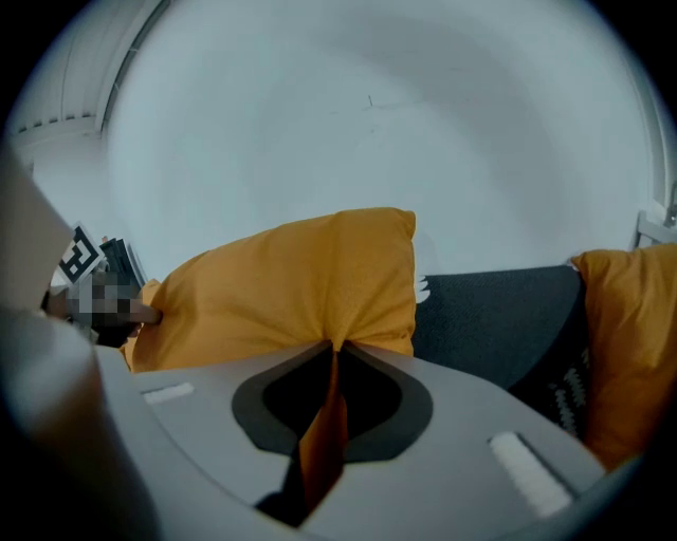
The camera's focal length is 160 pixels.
Query: Is the spot at pixel (x=443, y=263) at a shallower depth than the spot at pixel (x=258, y=212)? Yes or no?
Result: Yes
Query: Is the spot at pixel (x=343, y=175) at a shallower depth than the spot at pixel (x=244, y=191)? Yes or no?
Result: Yes
Query: Is the spot at pixel (x=439, y=146) at a shallower depth than the spot at pixel (x=477, y=256)? Yes or no?
Result: Yes
Query: Compute the depth of the spot at pixel (x=374, y=150) in camera coordinates. Measure in centimeters. Round it.
Result: 21 centimetres
Query: Measure the straight-line distance from the spot at pixel (x=374, y=150) to the spot at pixel (x=439, y=146). Measure in centimeters. Round it.
Result: 10 centimetres
Query: Could you work out the distance between the spot at pixel (x=477, y=256) and the spot at pixel (x=244, y=191) (centimeters)? Round it.
Result: 47 centimetres
